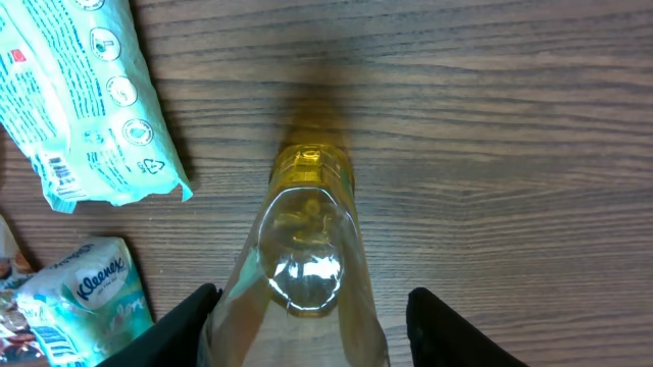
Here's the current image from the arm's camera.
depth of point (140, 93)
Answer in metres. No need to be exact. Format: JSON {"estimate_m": 0.15}
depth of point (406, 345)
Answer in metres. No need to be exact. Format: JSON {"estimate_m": 0.23}
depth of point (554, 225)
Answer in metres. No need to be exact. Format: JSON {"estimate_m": 0.20}
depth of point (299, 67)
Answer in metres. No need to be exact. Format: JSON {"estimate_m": 0.16}
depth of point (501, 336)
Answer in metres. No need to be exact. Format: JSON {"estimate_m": 0.23}
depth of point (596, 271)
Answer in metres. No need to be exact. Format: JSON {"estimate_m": 0.21}
